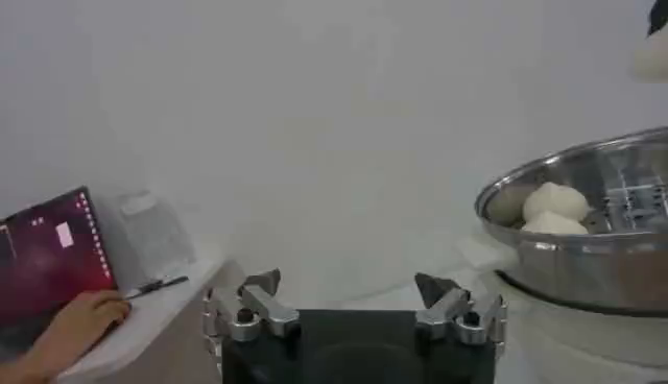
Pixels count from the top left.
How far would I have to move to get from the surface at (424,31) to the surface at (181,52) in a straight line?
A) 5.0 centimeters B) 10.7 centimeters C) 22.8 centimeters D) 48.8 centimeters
D
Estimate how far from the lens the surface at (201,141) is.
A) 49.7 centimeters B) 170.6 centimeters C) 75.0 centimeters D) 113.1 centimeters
C
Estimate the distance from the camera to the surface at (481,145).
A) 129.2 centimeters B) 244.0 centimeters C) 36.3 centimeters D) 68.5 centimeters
D
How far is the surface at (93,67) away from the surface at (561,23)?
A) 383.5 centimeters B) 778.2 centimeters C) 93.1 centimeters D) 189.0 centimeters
C
